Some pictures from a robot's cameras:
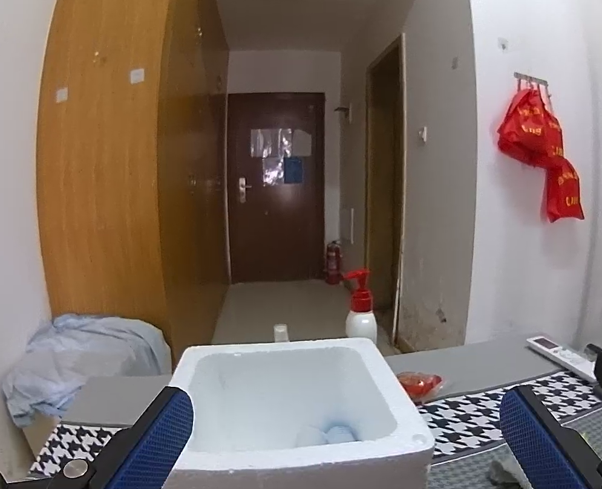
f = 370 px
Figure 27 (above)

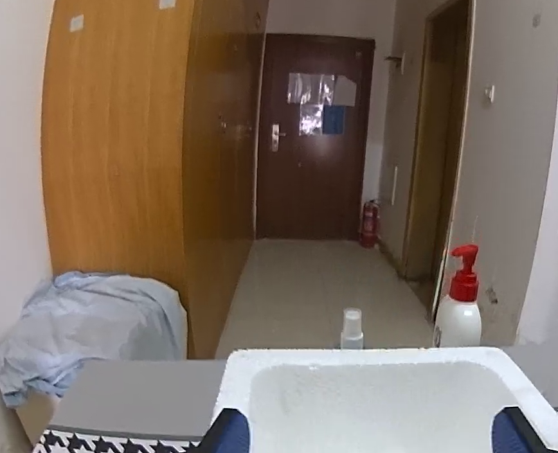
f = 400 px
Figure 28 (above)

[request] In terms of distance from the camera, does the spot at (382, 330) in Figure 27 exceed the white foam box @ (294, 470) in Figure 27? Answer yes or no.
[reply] Yes
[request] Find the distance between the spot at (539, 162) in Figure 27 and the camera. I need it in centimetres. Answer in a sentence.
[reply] Measured from the camera, the spot at (539, 162) in Figure 27 is 132 cm away.
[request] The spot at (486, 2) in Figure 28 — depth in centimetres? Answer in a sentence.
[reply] Seen from the camera, the spot at (486, 2) in Figure 28 lies at a depth of 161 cm.
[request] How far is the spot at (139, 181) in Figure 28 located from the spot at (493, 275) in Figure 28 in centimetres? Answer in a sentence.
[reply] The distance of the spot at (139, 181) in Figure 28 from the spot at (493, 275) in Figure 28 is about 147 cm.
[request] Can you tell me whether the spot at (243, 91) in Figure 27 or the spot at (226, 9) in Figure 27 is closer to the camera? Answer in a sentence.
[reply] When the spot at (243, 91) in Figure 27 and the spot at (226, 9) in Figure 27 are compared by distance to the camera, the closer is the spot at (226, 9) in Figure 27.
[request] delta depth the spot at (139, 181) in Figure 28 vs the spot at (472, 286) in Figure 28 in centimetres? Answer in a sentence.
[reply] The depth gap between the spot at (472, 286) in Figure 28 and the farther spot at (139, 181) in Figure 28 is 100 cm.
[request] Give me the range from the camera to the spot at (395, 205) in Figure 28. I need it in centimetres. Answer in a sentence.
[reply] Along the camera's viewing axis, the spot at (395, 205) in Figure 28 is 320 cm out.
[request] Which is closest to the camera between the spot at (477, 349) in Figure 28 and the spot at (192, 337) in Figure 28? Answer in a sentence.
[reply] Between the spot at (477, 349) in Figure 28 and the spot at (192, 337) in Figure 28, the one more in the foreground is the spot at (477, 349) in Figure 28.
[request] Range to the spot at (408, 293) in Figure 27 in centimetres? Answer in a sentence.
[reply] The estimated depth of the spot at (408, 293) in Figure 27 from the camera is 215 cm.
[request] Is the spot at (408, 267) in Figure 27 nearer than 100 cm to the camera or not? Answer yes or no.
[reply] No
